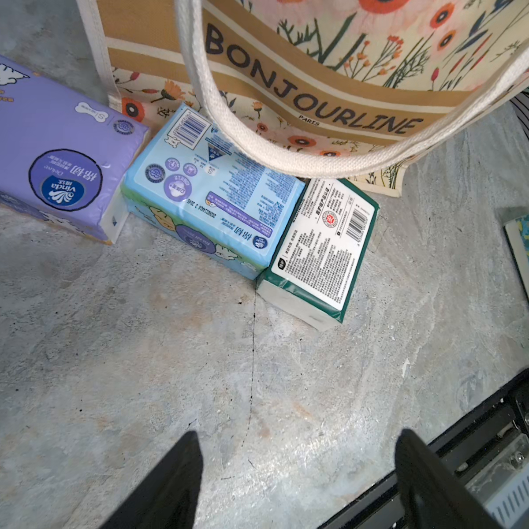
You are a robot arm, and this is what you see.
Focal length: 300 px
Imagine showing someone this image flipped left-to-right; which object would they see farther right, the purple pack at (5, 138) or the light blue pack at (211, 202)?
the purple pack
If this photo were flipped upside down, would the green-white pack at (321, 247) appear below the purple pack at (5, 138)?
no
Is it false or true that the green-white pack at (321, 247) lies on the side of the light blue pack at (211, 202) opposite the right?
false
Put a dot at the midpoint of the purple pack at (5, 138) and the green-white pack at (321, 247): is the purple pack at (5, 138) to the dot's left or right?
left
